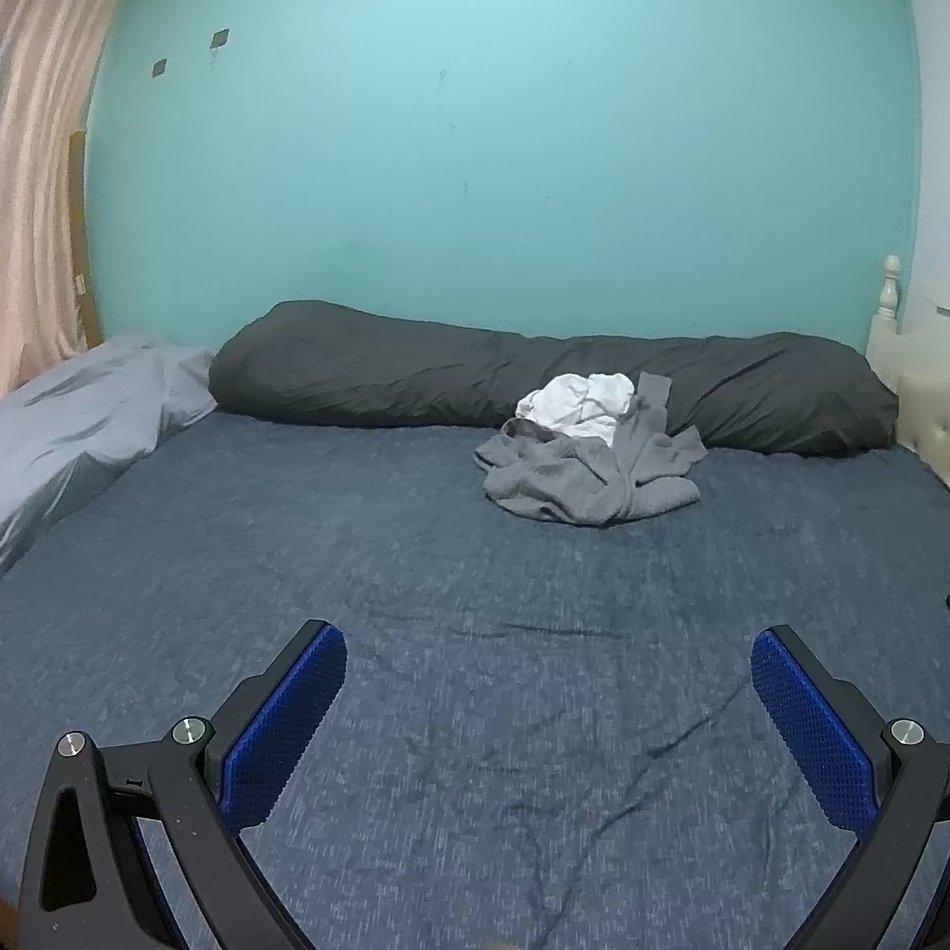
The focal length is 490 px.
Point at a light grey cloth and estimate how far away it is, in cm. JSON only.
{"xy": [543, 475], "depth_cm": 86.3}
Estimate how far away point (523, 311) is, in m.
1.279
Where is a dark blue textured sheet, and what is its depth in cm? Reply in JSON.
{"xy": [547, 757], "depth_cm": 44.1}
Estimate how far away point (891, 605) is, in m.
0.663
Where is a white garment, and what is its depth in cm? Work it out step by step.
Pixel: (579, 406)
Edges: (534, 391), (626, 412)
Size in pixels = sqrt((626 - 534)**2 + (412 - 391)**2) = 94 px
Actual size ~ 20.2 cm
Distance = focal length * actual size / size in pixels = 490 * 20.2 / 94 = 105.3 cm
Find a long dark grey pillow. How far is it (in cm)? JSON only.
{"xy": [307, 363], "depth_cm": 101.7}
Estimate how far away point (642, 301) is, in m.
1.271
